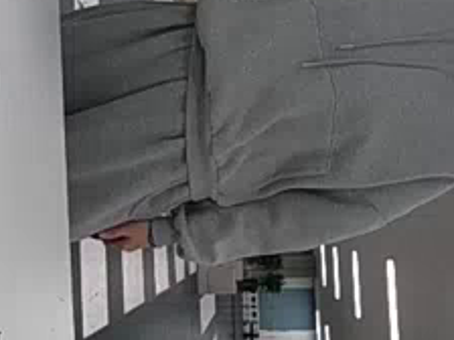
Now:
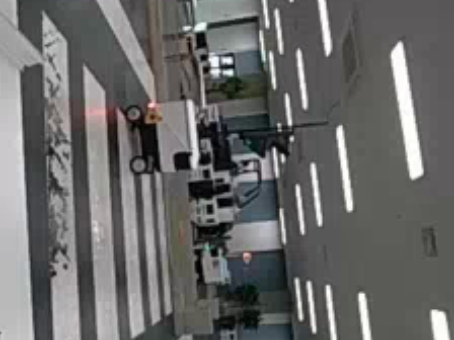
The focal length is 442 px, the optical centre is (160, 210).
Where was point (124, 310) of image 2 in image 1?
[150, 267]
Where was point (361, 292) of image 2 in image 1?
[390, 260]
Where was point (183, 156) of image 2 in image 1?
hidden
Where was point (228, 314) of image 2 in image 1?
[250, 277]
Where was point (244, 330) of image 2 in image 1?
[266, 294]
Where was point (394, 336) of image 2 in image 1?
[421, 304]
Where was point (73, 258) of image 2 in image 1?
hidden
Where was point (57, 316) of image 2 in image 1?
[85, 268]
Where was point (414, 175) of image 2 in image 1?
out of view
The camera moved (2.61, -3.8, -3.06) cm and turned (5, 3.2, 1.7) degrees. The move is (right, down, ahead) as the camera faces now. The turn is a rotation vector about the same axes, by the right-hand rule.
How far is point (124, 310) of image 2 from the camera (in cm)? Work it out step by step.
In image 1: (150, 267)
Lens distortion: small
Corrected for the turn = (150, 267) rotated by (-5, -3.2, -1.7) degrees = (127, 308)
Shift in x = 127 − 124 = 3 px, too small to triangulate
Estimated depth ≈ 389.0 cm
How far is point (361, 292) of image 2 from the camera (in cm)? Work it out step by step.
In image 1: (390, 260)
Lens distortion: small
Corrected for the turn = (390, 260) rotated by (-5, -3.2, -1.7) degrees = (364, 291)
Shift in x = 364 − 361 = 3 px, too small to triangulate
Estimated depth ≈ 609.5 cm
